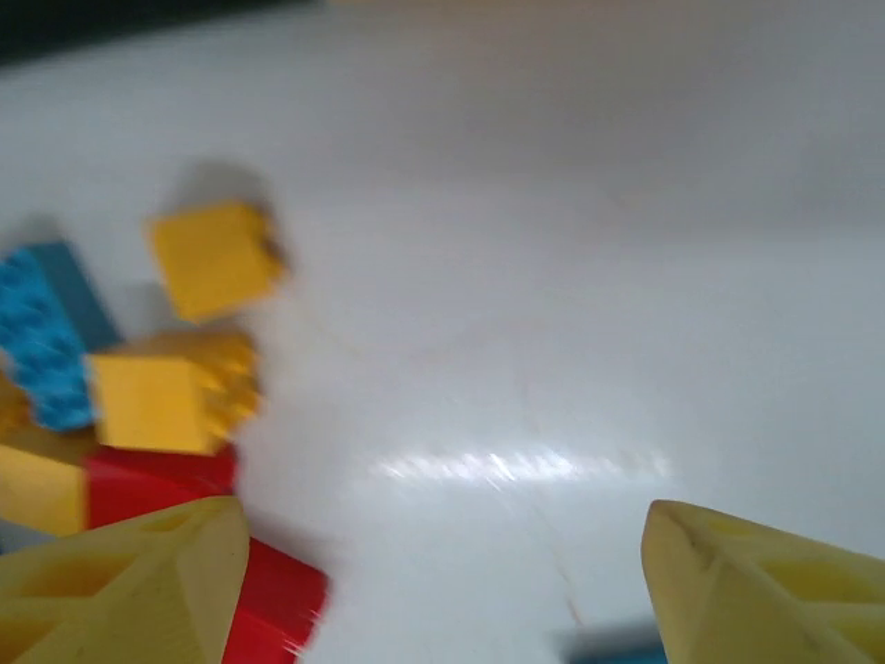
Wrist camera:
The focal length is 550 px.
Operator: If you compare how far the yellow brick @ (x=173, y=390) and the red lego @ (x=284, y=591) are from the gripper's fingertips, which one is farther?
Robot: red lego
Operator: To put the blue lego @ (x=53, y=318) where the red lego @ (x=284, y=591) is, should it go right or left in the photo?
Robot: right
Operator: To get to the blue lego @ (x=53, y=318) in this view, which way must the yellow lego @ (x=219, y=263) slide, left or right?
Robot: left
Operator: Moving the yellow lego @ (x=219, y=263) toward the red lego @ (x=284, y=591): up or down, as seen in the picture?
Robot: down
